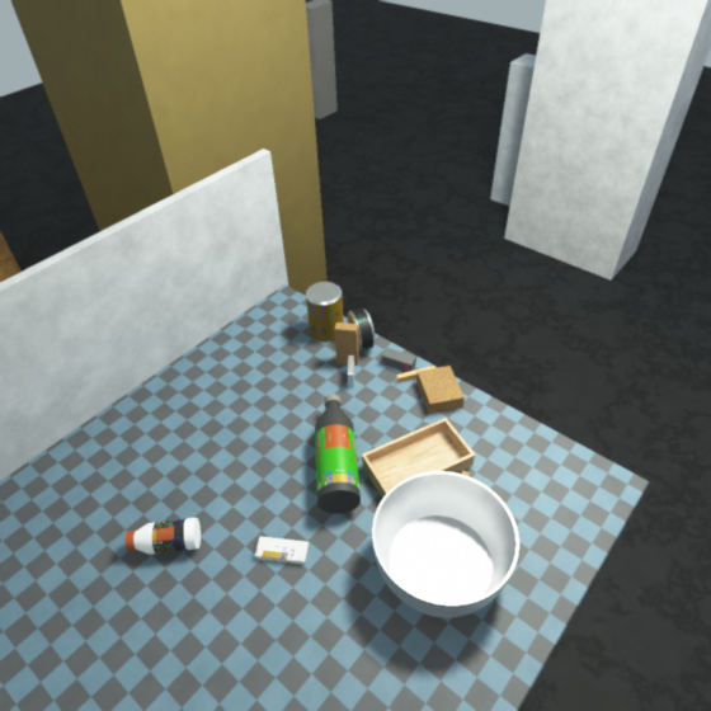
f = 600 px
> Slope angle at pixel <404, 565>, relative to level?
About 0 deg.
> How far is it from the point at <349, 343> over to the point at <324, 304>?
About 0.10 m.
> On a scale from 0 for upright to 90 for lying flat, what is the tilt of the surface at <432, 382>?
About 90 deg.
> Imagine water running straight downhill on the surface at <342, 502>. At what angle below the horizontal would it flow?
About 90 deg.
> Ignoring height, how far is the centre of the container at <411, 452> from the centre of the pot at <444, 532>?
About 0.18 m.
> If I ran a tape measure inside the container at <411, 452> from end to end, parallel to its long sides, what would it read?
About 0.16 m.
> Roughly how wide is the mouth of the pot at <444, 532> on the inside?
About 0.20 m.
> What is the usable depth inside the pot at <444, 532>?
About 0.09 m.
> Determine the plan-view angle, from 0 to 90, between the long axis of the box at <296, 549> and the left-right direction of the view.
About 8 deg.
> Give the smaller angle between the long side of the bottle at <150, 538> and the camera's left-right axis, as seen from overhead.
About 7 deg.
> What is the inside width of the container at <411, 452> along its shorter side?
About 0.08 m.
